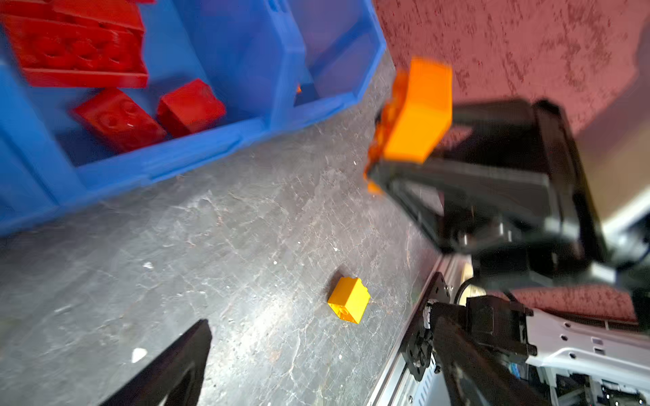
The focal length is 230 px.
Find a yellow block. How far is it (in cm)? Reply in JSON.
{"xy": [348, 300], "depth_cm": 27.4}
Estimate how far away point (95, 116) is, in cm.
15.9
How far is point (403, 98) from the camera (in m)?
0.097
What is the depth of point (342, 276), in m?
0.317
